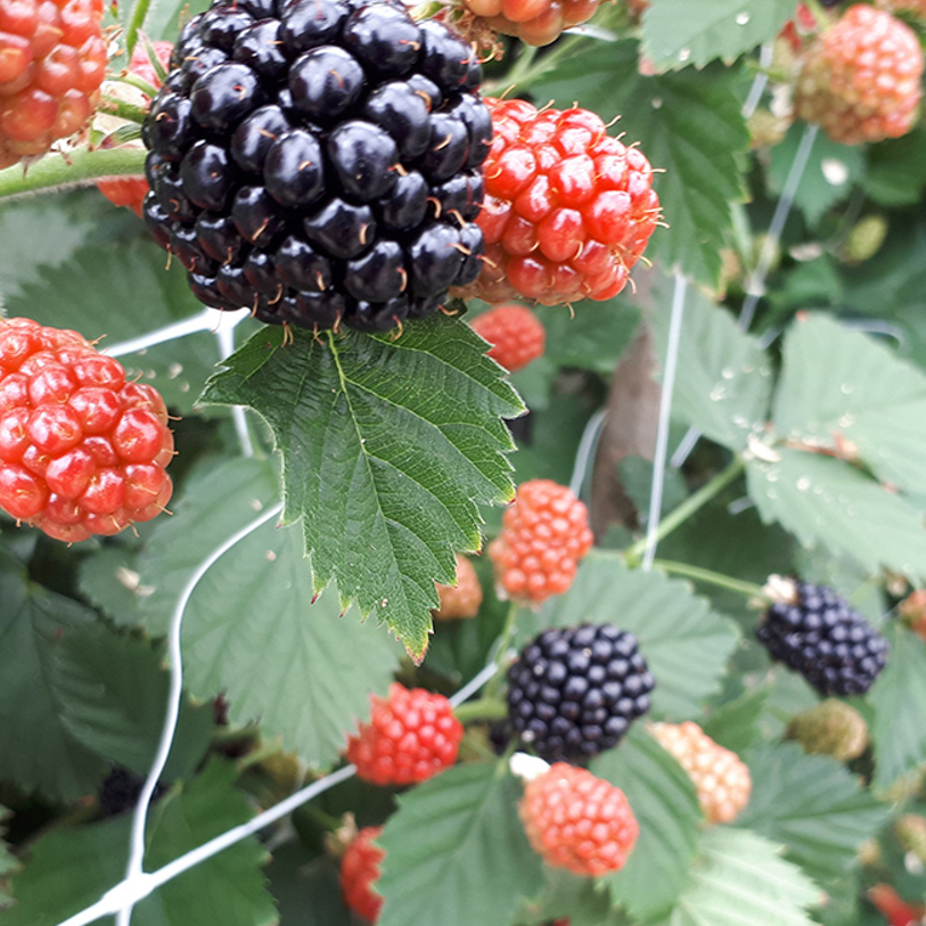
Relative to the camera, the orange-red berry at [54, 432] sits at a depth of 9 cm.
The distance from the camera to the green leaf at [380, 455] comes out to 9 cm.
From the lens, the ripe black blackberry at [320, 154] is about 8 cm away.
